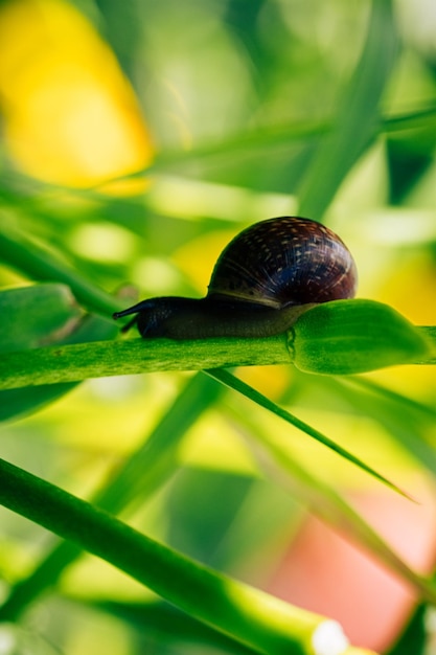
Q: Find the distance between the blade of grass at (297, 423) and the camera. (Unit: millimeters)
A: 152 mm from the camera.
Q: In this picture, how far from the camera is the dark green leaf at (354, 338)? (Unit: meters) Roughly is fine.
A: 0.14 m.
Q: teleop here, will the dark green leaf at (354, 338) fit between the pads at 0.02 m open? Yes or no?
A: Yes
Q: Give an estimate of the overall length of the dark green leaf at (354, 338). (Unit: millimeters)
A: Around 18 mm long.
